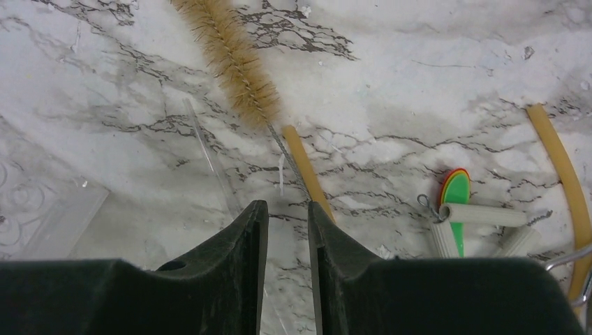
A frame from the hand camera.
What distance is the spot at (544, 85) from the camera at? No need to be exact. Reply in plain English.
7 in from the camera.
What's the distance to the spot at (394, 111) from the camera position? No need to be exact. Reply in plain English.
I'd say 7 in.
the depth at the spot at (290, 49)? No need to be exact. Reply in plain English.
7 in or so.
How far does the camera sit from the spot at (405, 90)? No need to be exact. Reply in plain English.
The camera is 7 in from the spot at (405, 90).
